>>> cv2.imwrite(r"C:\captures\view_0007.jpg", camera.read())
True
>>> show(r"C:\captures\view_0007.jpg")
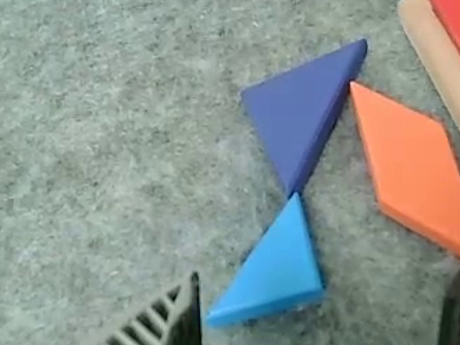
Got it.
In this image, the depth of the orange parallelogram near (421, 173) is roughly 7 inches.
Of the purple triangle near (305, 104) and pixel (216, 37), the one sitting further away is pixel (216, 37).
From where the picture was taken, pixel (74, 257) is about 8 inches away.
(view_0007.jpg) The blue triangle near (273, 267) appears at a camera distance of 7 inches.
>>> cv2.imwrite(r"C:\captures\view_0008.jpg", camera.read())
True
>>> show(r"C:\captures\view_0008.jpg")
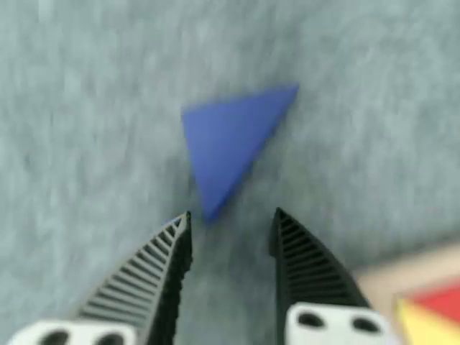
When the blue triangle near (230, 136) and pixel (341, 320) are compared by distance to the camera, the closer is pixel (341, 320).
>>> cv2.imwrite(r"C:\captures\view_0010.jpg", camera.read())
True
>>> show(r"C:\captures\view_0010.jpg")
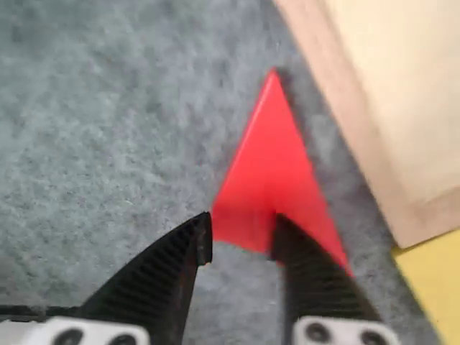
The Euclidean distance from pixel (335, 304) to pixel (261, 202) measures 2 inches.
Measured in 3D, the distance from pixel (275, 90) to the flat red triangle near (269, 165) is 1 inch.
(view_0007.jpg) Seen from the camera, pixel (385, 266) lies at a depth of 7 inches.
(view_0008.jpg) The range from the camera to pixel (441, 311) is 4 inches.
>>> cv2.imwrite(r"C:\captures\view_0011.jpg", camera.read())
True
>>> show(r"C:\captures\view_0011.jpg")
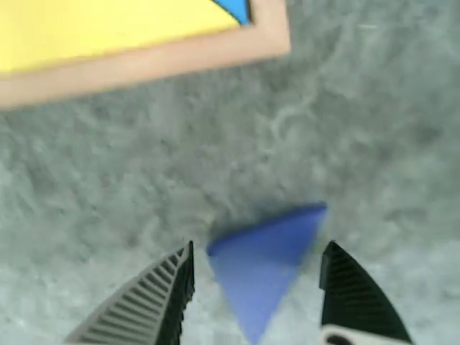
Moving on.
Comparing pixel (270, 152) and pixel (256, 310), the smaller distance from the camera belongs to pixel (270, 152).
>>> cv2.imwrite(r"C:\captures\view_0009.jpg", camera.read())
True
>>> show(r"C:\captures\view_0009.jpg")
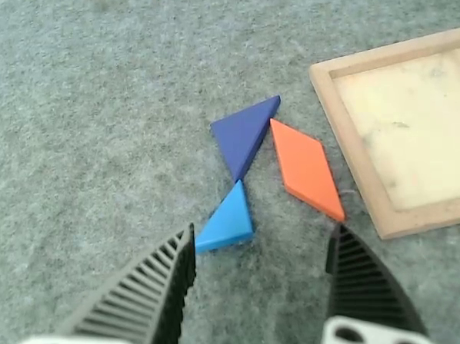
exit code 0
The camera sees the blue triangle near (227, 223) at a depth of 7 inches.
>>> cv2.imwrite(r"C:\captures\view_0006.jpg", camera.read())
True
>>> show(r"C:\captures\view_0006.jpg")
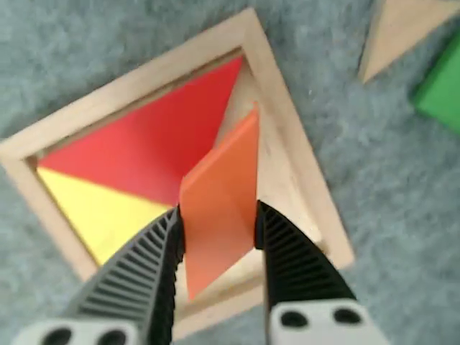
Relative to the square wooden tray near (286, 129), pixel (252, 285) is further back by 1 inch.
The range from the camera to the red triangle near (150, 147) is 6 inches.
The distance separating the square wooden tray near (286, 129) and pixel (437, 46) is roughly 3 inches.
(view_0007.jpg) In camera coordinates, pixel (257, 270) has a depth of 7 inches.
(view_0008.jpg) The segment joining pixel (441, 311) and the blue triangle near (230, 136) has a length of 4 inches.
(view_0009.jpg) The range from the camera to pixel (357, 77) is 9 inches.
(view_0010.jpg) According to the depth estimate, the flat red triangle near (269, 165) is 5 inches from the camera.
